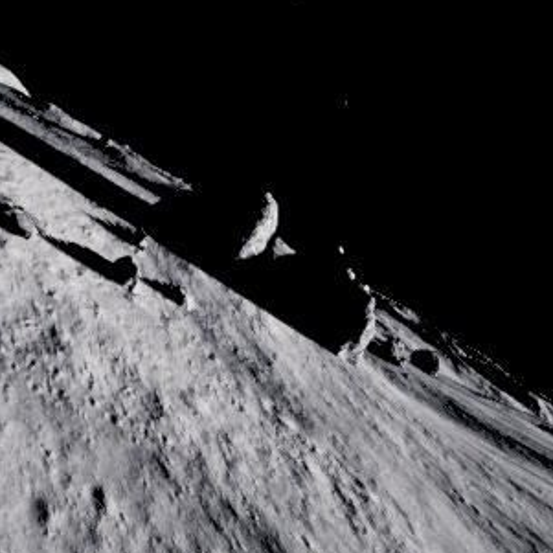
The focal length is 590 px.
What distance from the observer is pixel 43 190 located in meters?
28.9

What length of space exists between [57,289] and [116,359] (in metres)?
3.62

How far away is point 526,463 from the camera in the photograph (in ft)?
237

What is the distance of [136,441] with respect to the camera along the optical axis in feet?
49.5

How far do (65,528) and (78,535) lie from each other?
0.28m

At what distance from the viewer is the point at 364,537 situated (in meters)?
19.7

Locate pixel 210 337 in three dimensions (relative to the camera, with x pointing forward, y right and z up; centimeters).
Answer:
(2890, -338, -306)

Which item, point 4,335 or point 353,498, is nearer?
point 4,335

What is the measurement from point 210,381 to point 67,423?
1030 centimetres

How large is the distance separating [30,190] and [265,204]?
17386mm

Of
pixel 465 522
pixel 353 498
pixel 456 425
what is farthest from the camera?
pixel 456 425

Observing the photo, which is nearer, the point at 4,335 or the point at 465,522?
the point at 4,335

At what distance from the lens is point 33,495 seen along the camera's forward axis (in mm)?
10603

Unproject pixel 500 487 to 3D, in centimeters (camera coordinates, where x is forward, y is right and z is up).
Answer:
(4044, 1480, -1422)

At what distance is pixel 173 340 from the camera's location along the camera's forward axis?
2453 centimetres

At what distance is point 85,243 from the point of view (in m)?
26.7

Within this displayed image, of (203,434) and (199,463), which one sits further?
(203,434)

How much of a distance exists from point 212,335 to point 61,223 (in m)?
9.07

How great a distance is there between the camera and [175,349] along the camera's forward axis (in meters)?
23.8

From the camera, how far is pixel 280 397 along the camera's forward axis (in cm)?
2824

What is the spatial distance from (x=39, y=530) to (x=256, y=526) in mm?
6945

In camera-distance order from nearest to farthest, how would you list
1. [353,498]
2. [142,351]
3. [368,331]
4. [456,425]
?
[142,351], [353,498], [368,331], [456,425]

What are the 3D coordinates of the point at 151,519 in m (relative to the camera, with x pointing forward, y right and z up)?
(12.57, -2.77, -5.32)
